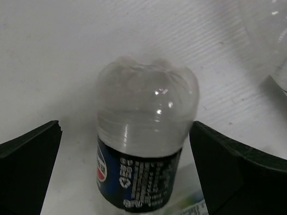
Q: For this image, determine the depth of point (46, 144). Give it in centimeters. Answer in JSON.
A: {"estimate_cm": 12.5}
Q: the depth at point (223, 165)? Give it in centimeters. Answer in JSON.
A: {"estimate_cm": 9.8}
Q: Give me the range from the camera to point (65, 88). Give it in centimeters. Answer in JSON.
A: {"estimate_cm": 16.1}
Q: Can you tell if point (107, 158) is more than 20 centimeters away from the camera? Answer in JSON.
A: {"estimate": false}
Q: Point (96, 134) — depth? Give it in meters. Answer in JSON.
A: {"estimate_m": 0.175}
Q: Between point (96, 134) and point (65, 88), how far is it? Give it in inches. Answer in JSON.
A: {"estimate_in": 1.8}
